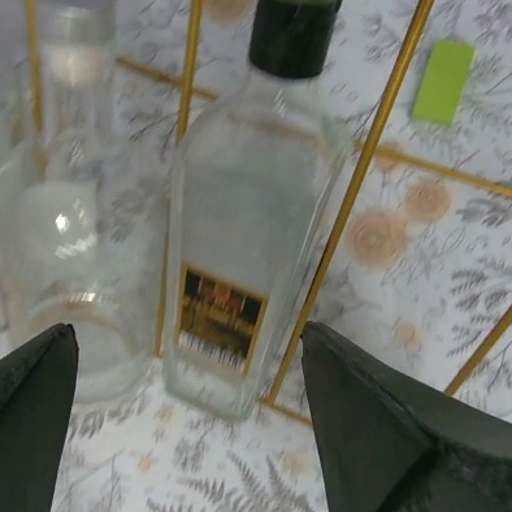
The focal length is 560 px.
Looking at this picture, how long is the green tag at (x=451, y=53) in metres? 0.052
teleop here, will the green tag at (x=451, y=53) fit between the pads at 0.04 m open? Yes.
